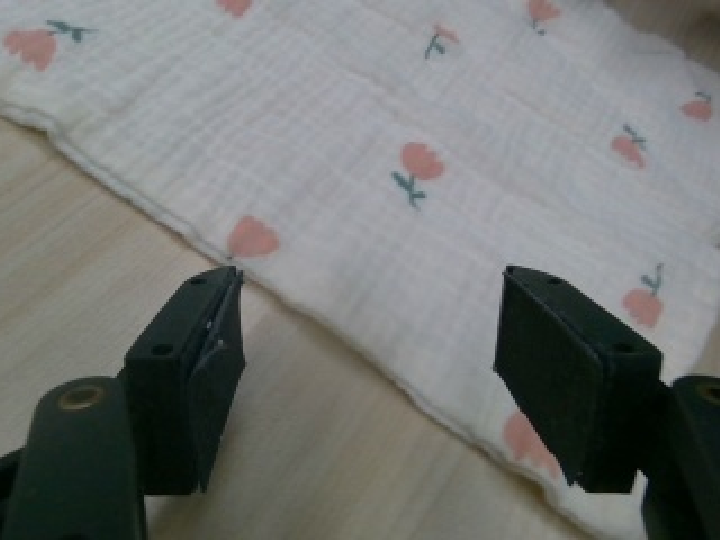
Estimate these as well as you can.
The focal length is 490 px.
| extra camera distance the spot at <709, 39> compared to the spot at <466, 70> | 98 mm. |
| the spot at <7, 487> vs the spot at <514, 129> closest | The spot at <7, 487>. |
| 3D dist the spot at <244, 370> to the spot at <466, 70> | 166 mm. |
